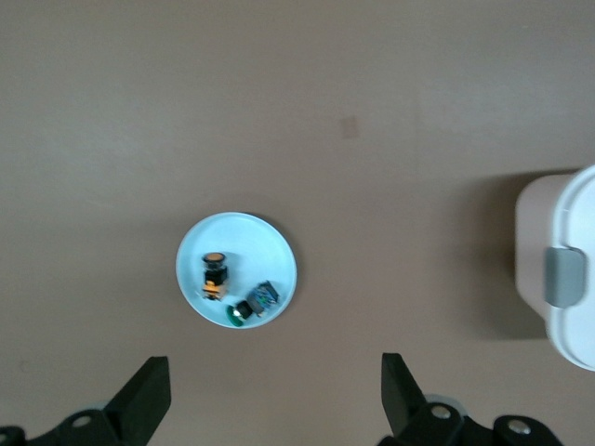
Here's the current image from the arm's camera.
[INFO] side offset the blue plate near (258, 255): 55 mm to the left
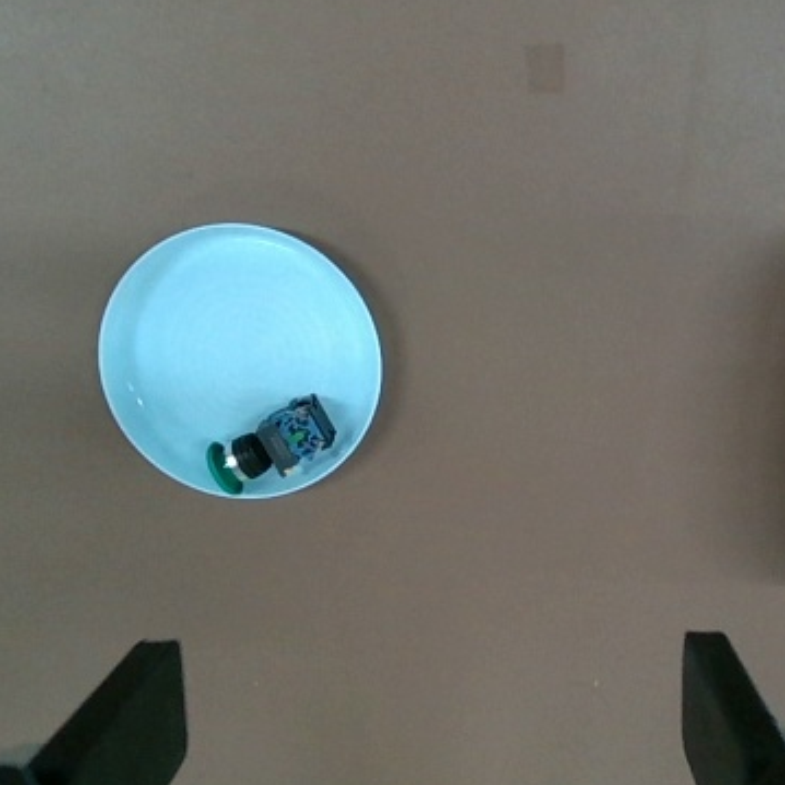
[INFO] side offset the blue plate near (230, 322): 164 mm to the left
